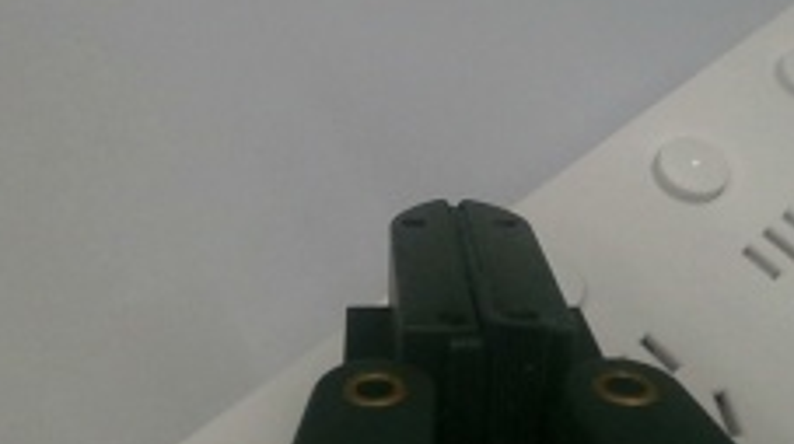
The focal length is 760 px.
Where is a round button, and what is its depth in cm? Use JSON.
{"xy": [690, 169], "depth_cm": 15.1}
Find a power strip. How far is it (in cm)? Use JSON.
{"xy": [774, 232], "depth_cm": 14.5}
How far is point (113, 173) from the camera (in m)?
0.191
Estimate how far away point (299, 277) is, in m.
0.175
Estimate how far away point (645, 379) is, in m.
0.070
